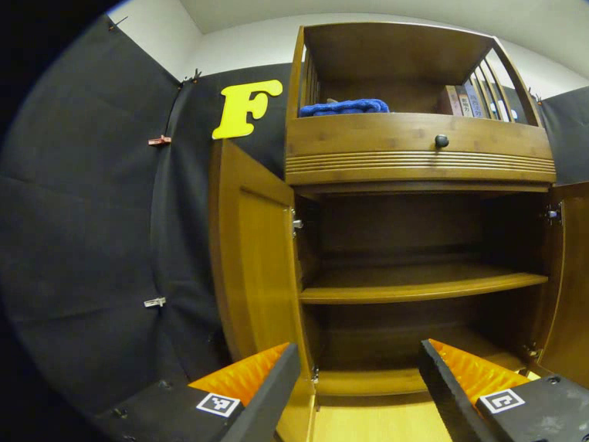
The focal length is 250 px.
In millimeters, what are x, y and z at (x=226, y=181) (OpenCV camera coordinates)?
(-51, -32, 176)

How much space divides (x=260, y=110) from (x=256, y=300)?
910 mm

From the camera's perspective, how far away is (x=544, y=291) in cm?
29.3

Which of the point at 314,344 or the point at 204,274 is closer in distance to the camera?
the point at 314,344

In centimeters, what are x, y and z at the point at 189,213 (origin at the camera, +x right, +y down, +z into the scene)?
(-42.6, -3.6, 93.1)

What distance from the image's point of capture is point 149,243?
0.868m

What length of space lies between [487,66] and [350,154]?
0.656 metres

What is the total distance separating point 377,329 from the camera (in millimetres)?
727

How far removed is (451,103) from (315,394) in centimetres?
95.6

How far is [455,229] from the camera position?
25.07 inches

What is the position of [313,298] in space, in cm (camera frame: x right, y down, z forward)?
(3.0, 15.9, 42.8)

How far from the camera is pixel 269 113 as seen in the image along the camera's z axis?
0.903 meters

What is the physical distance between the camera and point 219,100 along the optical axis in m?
0.942

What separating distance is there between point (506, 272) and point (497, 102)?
548 mm

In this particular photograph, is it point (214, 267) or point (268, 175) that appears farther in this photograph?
point (268, 175)

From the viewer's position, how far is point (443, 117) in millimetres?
361

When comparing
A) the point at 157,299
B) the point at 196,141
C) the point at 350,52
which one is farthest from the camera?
the point at 196,141

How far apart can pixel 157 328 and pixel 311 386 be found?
2.410 ft

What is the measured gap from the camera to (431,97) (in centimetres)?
70.2

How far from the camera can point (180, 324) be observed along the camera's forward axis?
2.967 feet

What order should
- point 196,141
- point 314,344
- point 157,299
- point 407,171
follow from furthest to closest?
point 196,141
point 157,299
point 314,344
point 407,171

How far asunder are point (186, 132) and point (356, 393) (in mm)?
1184

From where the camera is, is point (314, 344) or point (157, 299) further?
point (157, 299)
